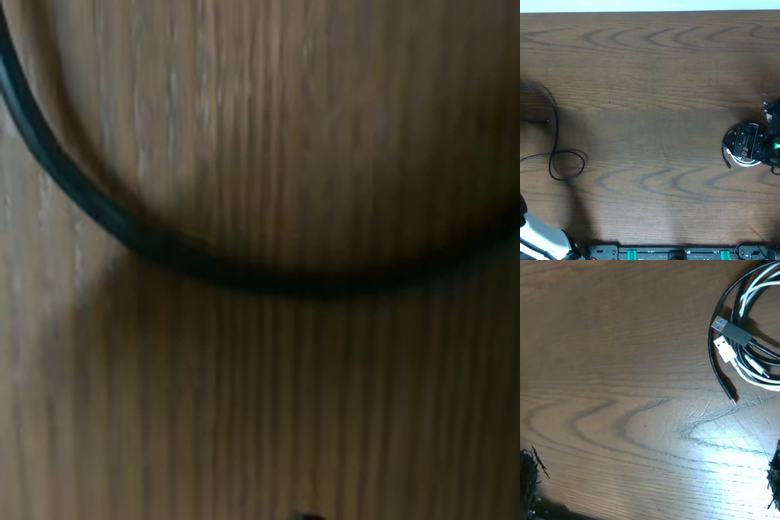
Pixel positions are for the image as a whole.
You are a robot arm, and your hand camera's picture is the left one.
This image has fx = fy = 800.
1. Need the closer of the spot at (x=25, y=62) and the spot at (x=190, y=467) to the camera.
The spot at (x=25, y=62)
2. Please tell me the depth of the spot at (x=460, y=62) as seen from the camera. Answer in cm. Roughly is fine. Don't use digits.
Fourteen centimetres
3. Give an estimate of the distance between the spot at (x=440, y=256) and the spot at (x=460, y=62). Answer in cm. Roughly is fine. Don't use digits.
Three centimetres
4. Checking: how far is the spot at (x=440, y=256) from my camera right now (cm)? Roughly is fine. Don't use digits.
Fifteen centimetres
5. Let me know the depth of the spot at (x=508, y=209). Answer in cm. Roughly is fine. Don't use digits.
Fifteen centimetres
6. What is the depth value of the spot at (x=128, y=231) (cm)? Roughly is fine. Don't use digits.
Fourteen centimetres
